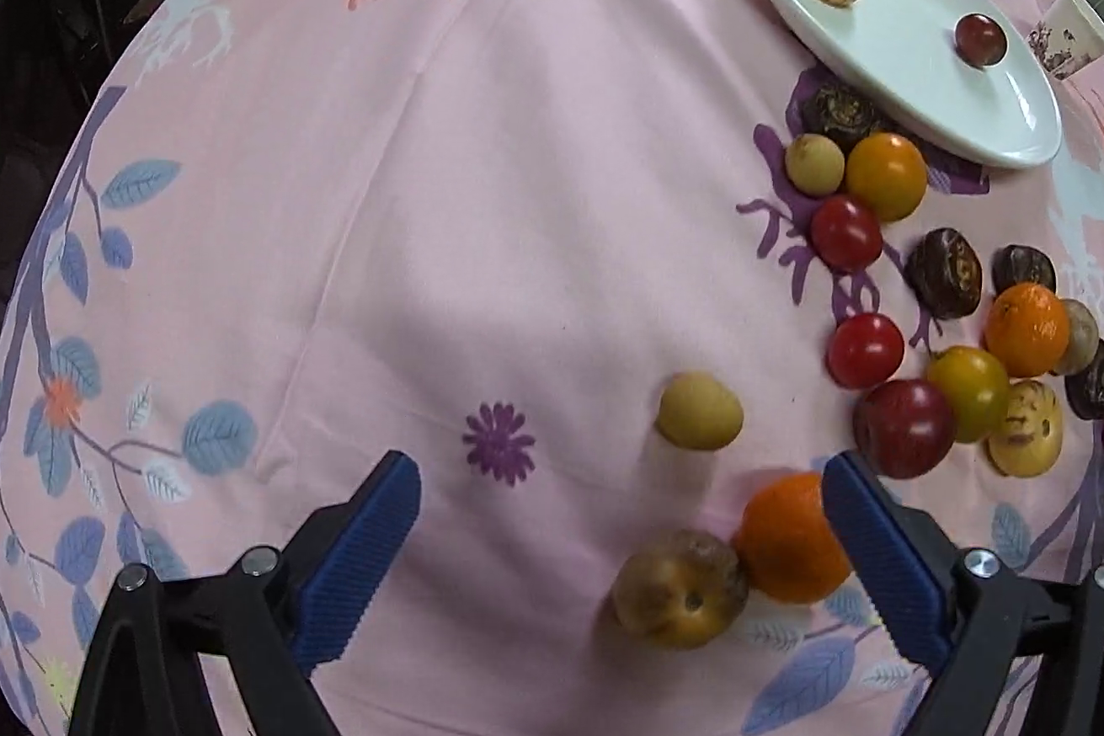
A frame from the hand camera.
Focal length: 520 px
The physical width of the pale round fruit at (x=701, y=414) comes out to 2.8cm.
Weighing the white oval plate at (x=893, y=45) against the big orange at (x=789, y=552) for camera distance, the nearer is the big orange.
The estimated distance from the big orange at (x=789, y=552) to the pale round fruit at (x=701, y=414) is 5.3cm.
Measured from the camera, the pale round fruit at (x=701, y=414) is 16.3cm away.
